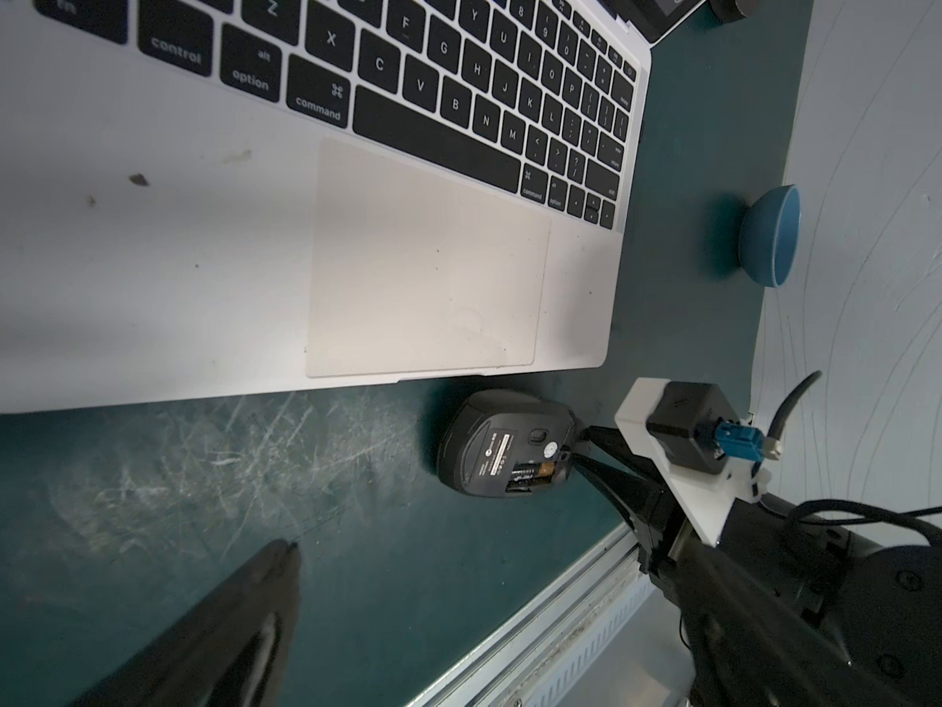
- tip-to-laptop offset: left 8.0 cm, up 6.9 cm, forward 7.7 cm
